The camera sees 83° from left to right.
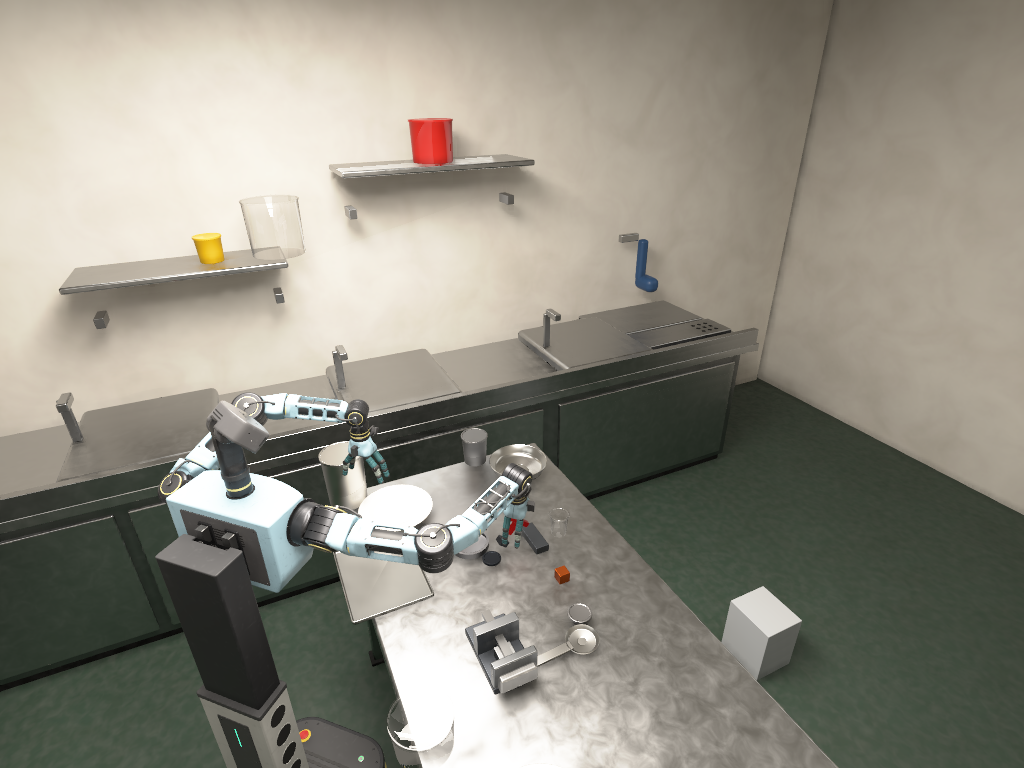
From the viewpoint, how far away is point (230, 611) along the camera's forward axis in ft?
4.46

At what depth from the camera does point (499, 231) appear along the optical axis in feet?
11.63

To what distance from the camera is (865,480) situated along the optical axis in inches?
151.77

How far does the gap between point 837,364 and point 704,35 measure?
101.45 inches

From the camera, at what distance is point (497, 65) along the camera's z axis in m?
3.14

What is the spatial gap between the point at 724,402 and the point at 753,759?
2706mm

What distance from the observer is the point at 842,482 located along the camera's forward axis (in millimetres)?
3838

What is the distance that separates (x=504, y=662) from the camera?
150.1 cm

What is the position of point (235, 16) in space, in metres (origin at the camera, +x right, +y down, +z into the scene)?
(-1.238, -1.645, 2.576)

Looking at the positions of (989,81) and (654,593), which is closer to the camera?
(654,593)

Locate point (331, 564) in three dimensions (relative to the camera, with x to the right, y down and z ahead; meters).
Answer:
(-0.941, 0.941, 3.001)

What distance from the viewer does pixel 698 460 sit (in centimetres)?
402.4

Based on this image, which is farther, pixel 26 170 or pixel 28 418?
pixel 28 418

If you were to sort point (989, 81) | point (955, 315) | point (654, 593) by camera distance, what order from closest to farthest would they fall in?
point (654, 593) → point (989, 81) → point (955, 315)

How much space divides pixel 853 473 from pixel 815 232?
1.84 metres

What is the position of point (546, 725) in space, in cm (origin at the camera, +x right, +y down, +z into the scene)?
(8.7, 86.5, 145.7)

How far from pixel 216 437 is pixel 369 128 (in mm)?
2207

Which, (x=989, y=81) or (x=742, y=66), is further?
(x=742, y=66)

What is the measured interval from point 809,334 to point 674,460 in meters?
1.78

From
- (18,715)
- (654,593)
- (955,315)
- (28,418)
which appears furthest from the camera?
(955,315)

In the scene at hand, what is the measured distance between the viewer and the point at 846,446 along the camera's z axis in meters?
4.22

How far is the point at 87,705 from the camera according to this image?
8.181 feet

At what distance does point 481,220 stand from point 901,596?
10.064 ft
